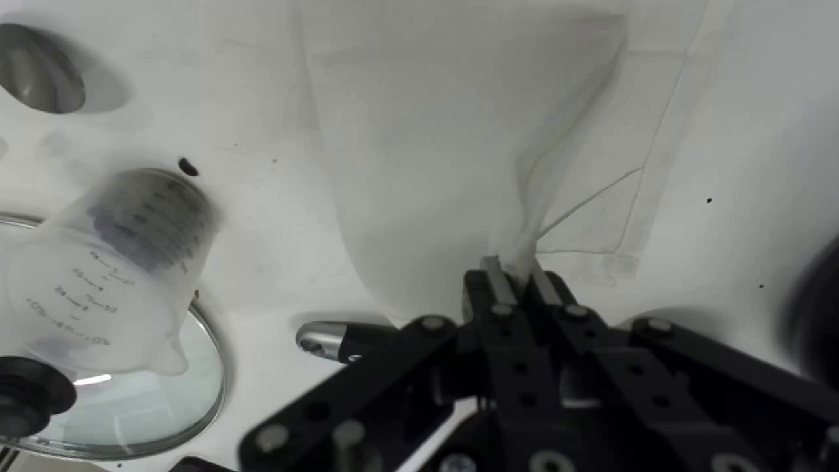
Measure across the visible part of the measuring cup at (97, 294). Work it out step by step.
Real span ~ 10.5 cm
Edge pixels: (82, 369), (122, 172)
Span in pixels = sqrt((122 - 82)**2 + (369 - 172)**2) = 201 px
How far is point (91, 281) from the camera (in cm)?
22.0
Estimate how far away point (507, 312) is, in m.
0.128
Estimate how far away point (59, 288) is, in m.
0.223
